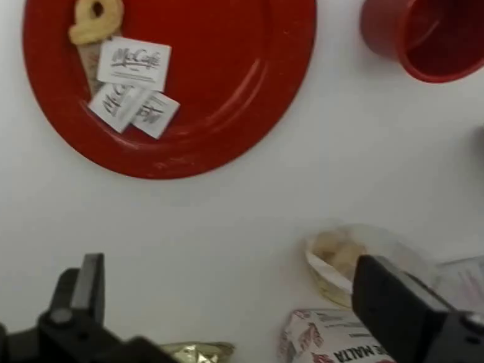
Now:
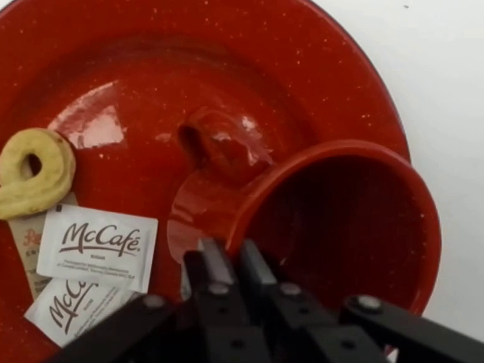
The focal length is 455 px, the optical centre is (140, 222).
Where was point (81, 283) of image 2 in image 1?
[123, 86]
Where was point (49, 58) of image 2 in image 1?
out of view
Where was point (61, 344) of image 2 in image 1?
[111, 124]
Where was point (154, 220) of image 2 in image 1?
[167, 46]
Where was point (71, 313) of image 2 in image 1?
[117, 104]
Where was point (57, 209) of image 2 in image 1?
[109, 39]
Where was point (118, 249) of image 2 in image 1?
[147, 64]
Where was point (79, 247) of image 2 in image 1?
[123, 63]
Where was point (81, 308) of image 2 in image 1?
[123, 101]
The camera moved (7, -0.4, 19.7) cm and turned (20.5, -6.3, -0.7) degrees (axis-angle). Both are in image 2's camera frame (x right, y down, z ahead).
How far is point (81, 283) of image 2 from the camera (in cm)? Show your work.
Same point in image 1: (123, 86)
Lens distortion: small
With the camera's turn undone = (123, 86) rotated by (-20.5, 6.3, 0.7) degrees = (174, 253)
Disparity in x = 174 - 81 = 93 px
Pixels from centre = 174 - 140 = 34 px
Depth = (focal length * move right - pixels from centre * move ahead) / disparity = (455 * 7 - 34 * 19.7) / 93 = (3185 - 669.8) / 93 = 2515.2 / 93 = 27.0 cm
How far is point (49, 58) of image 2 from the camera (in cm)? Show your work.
Same point in image 1: out of view, so can't triangulate
Estimated depth: about 24.3 cm
